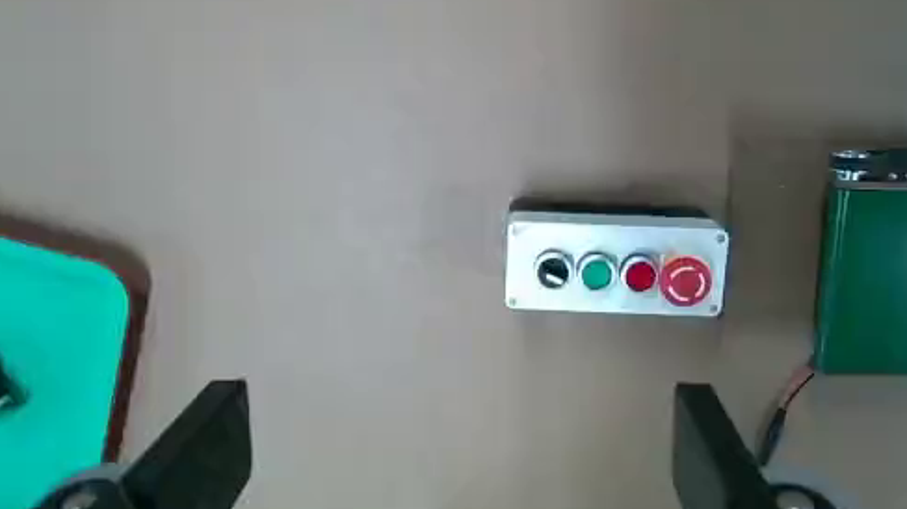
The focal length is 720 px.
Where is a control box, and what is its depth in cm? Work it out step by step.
Position in the image: (573, 261)
Edge pixels: (505, 259), (725, 264)
Size in pixels = √((725 − 505)² + (264 − 259)²) = 220 px
Actual size ≈ 16.9 cm
Depth = focal length × actual size / size in pixels = 720 × 16.9 / 220 = 55.3 cm
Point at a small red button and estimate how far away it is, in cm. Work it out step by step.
Position in the image: (684, 281)
Edge pixels: (660, 281), (710, 281)
Size in pixels = 710 − 660 = 50 px
Actual size ≈ 3.8 cm
Depth = focal length × actual size / size in pixels = 720 × 3.8 / 50 = 54.7 cm
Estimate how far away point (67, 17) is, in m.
0.596
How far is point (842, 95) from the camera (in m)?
0.596
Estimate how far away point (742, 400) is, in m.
0.648
